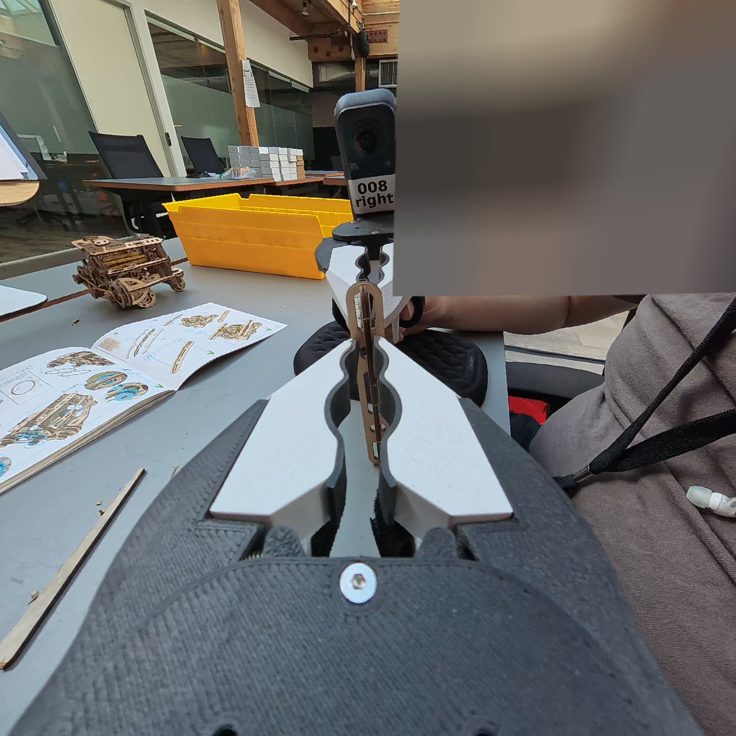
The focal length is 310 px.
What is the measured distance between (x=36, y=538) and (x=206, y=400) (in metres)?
0.12

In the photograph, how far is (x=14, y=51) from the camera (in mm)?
2918

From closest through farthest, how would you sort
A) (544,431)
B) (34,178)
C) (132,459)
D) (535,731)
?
(535,731)
(132,459)
(544,431)
(34,178)

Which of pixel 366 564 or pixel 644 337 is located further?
pixel 644 337

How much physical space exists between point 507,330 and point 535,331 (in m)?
0.04

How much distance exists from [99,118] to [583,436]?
5.54 meters

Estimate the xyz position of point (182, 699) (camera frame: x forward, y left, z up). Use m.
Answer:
(0.039, 0.024, -0.042)

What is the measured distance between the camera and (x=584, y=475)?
0.782ft

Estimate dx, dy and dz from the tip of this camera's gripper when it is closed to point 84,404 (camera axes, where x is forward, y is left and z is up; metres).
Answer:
(0.090, 0.222, -0.043)

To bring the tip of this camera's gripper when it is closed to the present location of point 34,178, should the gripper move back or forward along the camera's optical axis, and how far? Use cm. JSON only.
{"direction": "forward", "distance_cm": 23.2}

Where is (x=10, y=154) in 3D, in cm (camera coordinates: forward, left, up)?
(36.7, 42.5, 25.4)

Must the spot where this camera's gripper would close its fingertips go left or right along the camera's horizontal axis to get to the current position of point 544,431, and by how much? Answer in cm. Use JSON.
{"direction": "right", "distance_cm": 19.2}

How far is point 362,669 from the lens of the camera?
4.2cm

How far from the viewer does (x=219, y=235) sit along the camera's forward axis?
1.708 ft

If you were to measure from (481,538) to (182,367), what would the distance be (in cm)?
30.3

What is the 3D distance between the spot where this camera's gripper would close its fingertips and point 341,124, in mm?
167

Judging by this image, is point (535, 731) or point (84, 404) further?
point (84, 404)

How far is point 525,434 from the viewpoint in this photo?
1.357ft

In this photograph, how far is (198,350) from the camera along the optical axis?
309 millimetres

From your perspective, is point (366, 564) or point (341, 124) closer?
point (366, 564)

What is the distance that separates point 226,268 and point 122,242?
18.7 cm

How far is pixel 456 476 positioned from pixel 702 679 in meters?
0.24

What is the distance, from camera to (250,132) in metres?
3.99

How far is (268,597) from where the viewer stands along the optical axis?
0.05 m

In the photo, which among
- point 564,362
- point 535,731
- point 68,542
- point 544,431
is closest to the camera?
point 535,731

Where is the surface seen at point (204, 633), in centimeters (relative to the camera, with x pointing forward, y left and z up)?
(4.5, 2.4, -3.9)

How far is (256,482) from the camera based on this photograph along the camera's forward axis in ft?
0.23
